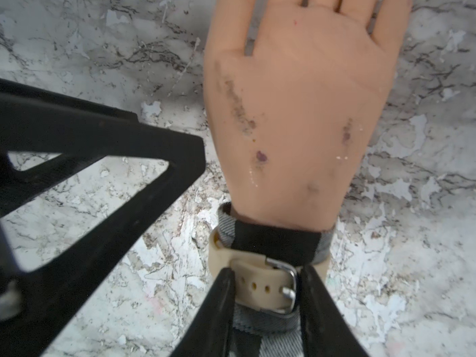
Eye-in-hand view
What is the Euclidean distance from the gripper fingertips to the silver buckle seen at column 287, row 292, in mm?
It measures 14 mm.
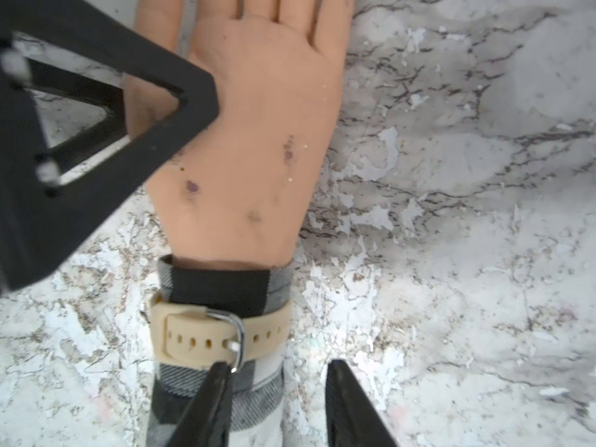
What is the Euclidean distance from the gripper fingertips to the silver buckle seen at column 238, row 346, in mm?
It measures 19 mm.
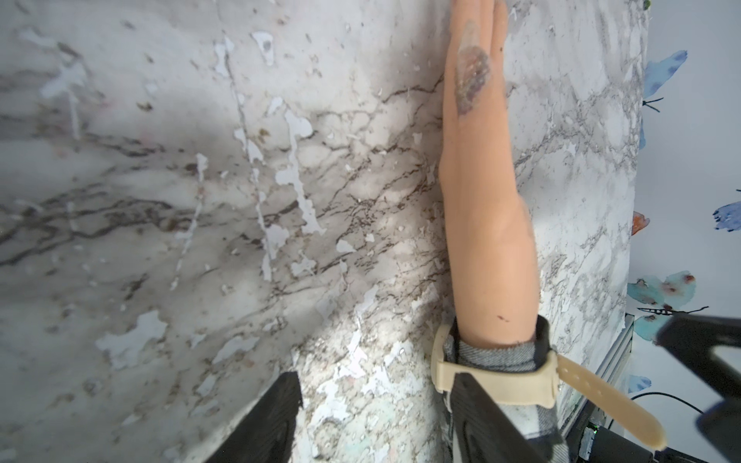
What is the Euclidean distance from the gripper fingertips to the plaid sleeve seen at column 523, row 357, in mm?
It measures 79 mm.
